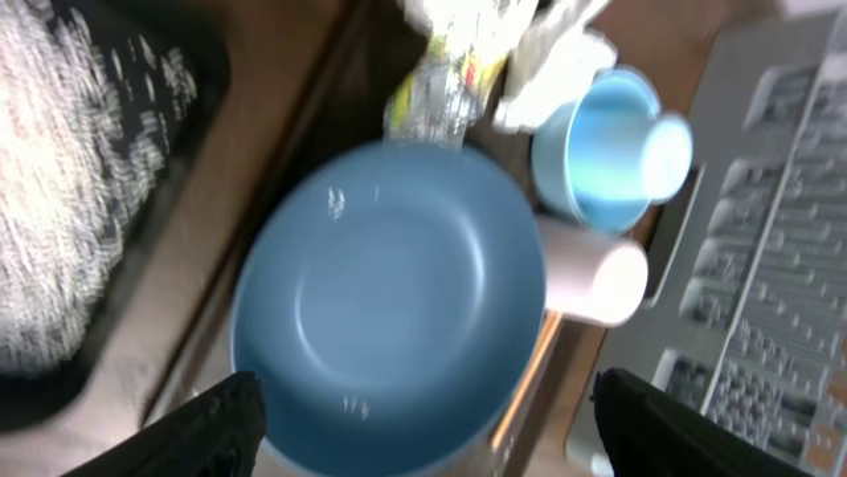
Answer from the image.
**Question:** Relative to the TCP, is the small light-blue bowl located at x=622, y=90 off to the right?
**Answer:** yes

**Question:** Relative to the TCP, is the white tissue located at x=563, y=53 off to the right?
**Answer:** yes

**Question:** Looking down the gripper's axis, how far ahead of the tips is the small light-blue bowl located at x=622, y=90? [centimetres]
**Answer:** Estimated 27.1 centimetres.

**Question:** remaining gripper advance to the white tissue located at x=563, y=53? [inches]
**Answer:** Looks like 8.9 inches.

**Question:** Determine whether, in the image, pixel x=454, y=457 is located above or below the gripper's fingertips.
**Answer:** In the image, pixel x=454, y=457 is below the gripper's fingertips.

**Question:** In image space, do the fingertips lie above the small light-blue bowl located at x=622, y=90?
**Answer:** No.

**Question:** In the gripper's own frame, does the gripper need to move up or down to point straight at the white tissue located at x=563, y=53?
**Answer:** It's up.

